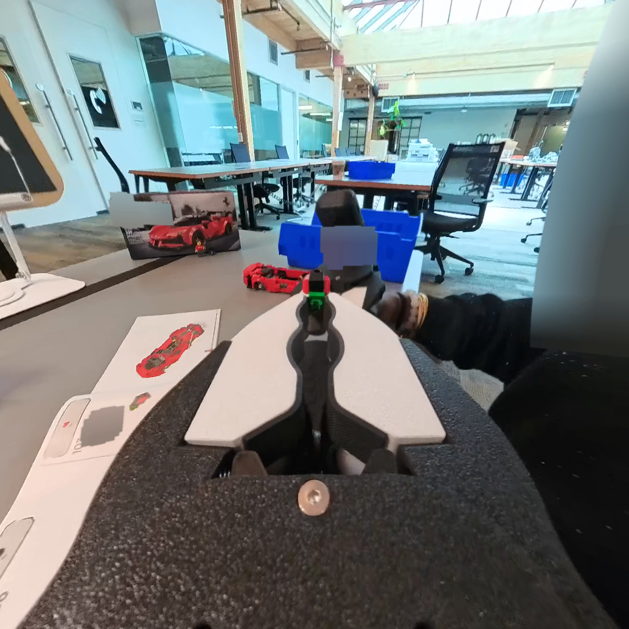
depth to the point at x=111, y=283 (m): 0.53
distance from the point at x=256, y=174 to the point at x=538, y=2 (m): 5.94
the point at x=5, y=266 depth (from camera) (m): 1.50
